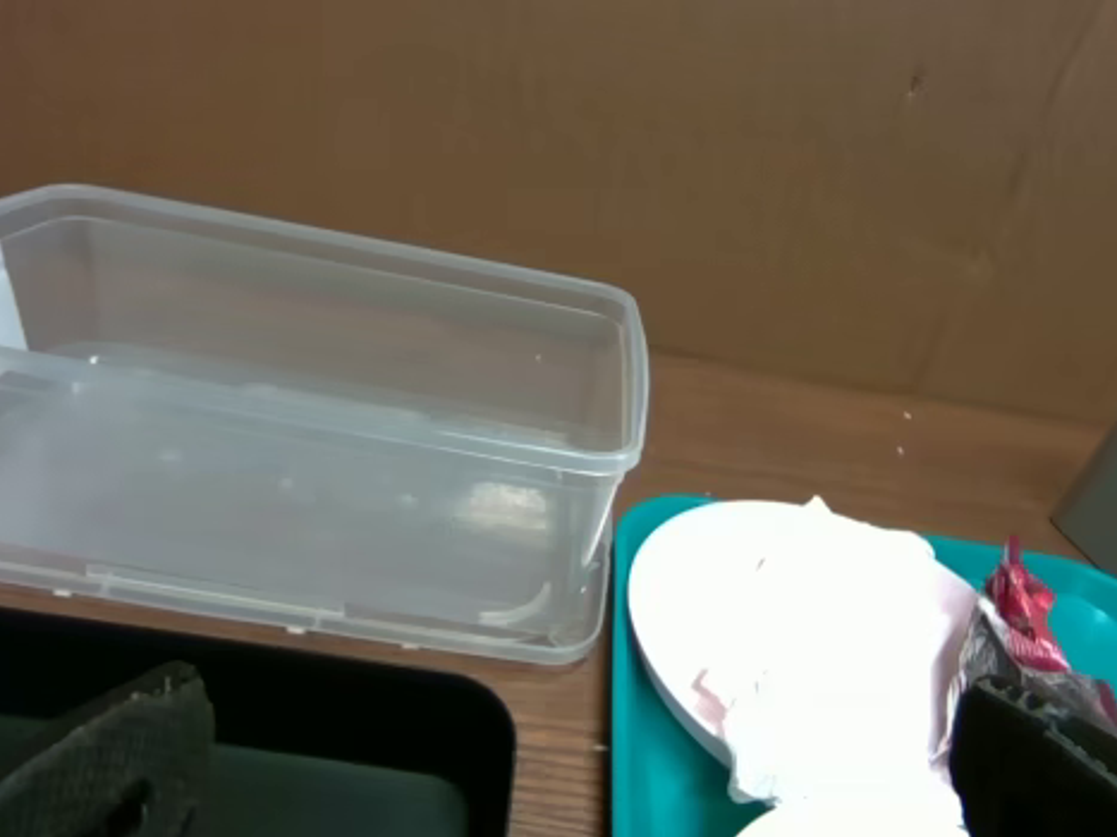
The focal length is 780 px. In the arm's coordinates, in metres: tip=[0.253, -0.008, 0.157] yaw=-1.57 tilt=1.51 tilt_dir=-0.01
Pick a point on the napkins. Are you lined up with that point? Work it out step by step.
Napkins: pixel (823, 632)
Spot straight below the gripper: below the picture
Gap right in the picture ≈ 0.146 m
Gap up in the picture ≈ 0.203 m
Picture right, in the arm's axes = (cos(yaw), sin(yaw)) = (cos(-1.57), sin(-1.57)) = (0.001, -1.000)
Picture up, in the arm's axes = (-sin(yaw), cos(yaw)) = (1.000, 0.001)
Move = gap right * picture right + gap up * picture up = 0.146 * (0.001, -1.000) + 0.203 * (1.000, 0.001) = (0.203, -0.146) m
New position = tip + move = (0.253, -0.008) + (0.203, -0.146) = (0.456, -0.154) m
Length of the move = sqrt(0.203^2 + (-0.146)^2) = 0.250 m
Lined up (within 0.02 m)? 0.250 >= 0.02, so no
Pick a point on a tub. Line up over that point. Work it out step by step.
Tub: pixel (228, 407)
Spot straight below the gripper: below the picture
Gap right in the picture ≈ -0.107 m
Gap up in the picture ≈ 0.162 m
Picture right, in the arm's axes = (cos(yaw), sin(yaw)) = (cos(-1.57), sin(-1.57)) = (0.001, -1.000)
Picture up, in the arm's axes = (-sin(yaw), cos(yaw)) = (1.000, 0.001)
Move = gap right * picture right + gap up * picture up = -0.107 * (0.001, -1.000) + 0.162 * (1.000, 0.001) = (0.162, 0.107) m
New position = tip + move = (0.253, -0.008) + (0.162, 0.107) = (0.415, 0.099) m
Length of the move = sqrt(0.162^2 + 0.107^2) = 0.194 m
Already lined up (within 0.02 m)? 0.194 >= 0.02, so no
